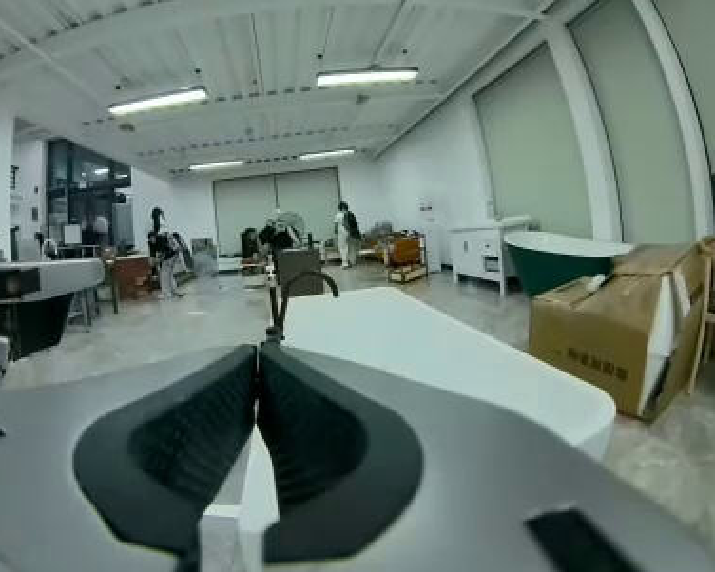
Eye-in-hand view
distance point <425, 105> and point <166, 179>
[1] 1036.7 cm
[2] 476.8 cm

[2] 476.8 cm

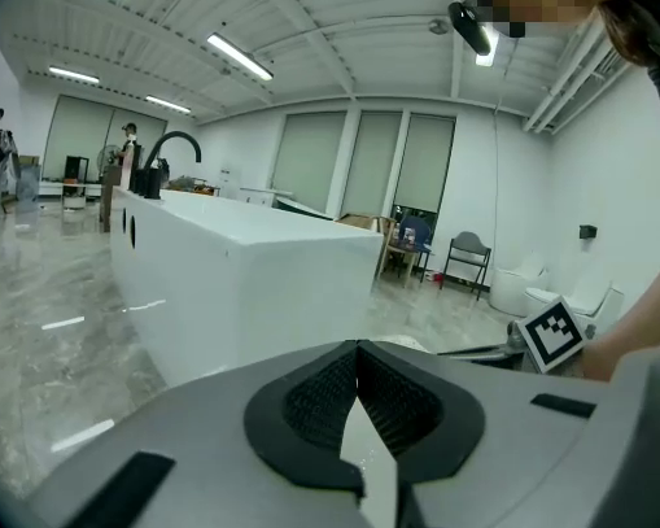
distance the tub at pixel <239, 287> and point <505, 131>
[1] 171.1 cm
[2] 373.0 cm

[2] 373.0 cm

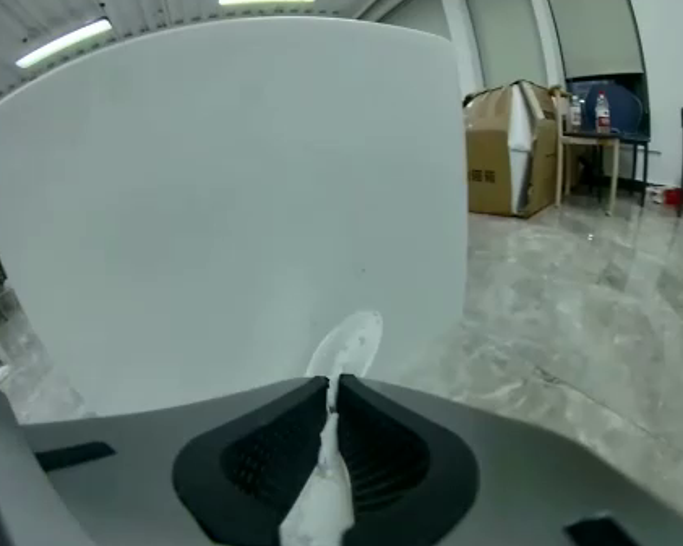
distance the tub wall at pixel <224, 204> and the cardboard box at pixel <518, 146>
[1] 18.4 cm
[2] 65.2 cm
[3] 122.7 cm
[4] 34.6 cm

[3] 122.7 cm

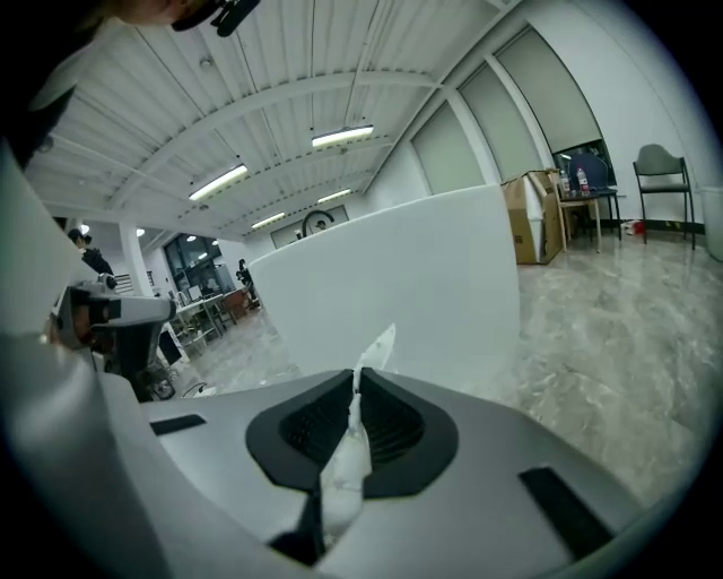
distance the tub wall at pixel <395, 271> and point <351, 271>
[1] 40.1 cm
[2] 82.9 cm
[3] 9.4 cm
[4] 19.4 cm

[3] 9.4 cm

